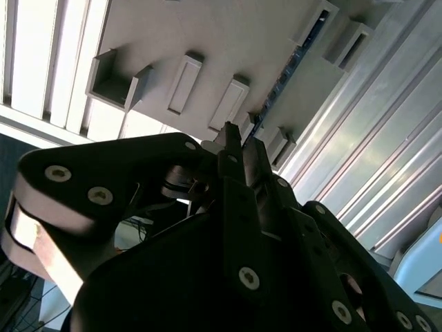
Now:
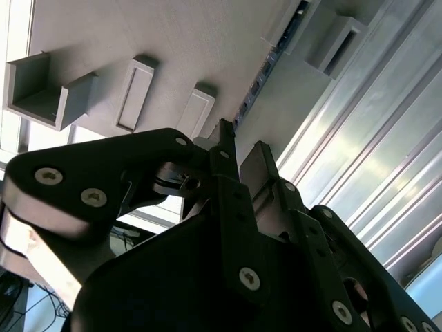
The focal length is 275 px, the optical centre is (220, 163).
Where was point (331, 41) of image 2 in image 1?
[345, 42]
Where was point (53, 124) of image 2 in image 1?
[122, 106]
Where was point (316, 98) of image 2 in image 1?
[331, 88]
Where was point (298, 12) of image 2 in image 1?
[320, 19]
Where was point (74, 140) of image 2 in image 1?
[127, 122]
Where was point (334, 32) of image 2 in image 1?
[348, 34]
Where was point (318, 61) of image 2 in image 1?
[334, 57]
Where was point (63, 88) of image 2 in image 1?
[135, 78]
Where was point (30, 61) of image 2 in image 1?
[107, 55]
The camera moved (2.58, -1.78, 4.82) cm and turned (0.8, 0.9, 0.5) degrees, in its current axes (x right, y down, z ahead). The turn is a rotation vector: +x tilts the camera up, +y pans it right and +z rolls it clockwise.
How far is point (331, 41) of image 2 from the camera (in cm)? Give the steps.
In image 1: (345, 42)
Lens distortion: small
With the camera's turn undone = (345, 42) rotated by (-0.8, -0.9, -0.5) degrees = (338, 46)
Parallax in x = 338 - 331 = 7 px, too small to triangulate
Estimated depth ≈ 17.4 cm
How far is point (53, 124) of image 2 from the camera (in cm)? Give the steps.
In image 1: (122, 106)
Lens distortion: small
With the camera's turn undone = (122, 106) rotated by (-0.8, -0.9, -0.5) degrees = (117, 111)
Parallax in x = 117 - 53 = 64 px
Pixels from centre = 117 - 220 = -103 px
Depth = (focal length · move right - pixels from centre · move ahead) / parallax = (275 · 2.58 - (-103) · 4.82) / 64 = (709.5 - (-496.46)) / 64 = 1205.96 / 64 = 18.8 cm
